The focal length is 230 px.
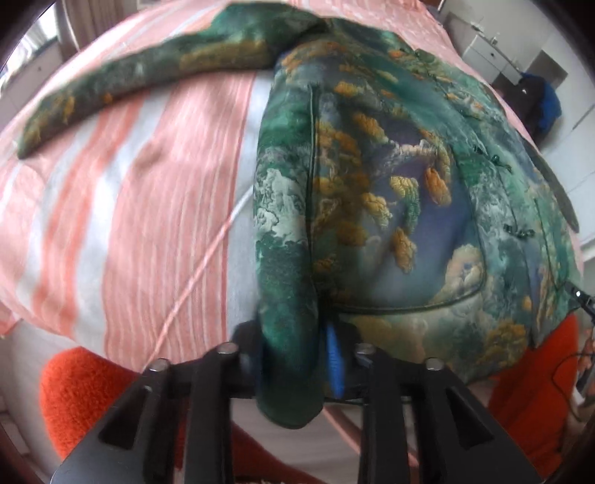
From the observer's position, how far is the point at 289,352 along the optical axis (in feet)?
0.272

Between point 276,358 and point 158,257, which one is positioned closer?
point 276,358

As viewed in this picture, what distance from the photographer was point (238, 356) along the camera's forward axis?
0.239 feet

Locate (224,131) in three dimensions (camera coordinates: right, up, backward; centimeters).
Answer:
(-5.6, 9.0, -15.8)

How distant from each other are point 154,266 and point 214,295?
42 mm

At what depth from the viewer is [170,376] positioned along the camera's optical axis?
61mm

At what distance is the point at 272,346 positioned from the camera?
0.084 metres

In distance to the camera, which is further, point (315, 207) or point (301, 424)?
point (315, 207)

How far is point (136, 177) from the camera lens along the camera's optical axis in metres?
0.134

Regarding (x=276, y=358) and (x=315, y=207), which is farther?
(x=315, y=207)

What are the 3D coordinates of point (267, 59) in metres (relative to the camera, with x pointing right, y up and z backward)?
(-0.031, 0.197, -0.180)

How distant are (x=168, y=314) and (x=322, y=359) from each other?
0.276 feet

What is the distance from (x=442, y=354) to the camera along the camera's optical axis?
0.349 feet

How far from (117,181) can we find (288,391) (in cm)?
17.8

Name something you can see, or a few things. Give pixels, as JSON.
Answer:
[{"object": "green jacket", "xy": [391, 194]}]

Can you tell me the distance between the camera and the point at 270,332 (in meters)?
0.085

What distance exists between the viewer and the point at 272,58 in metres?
0.181

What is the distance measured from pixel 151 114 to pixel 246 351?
215 millimetres
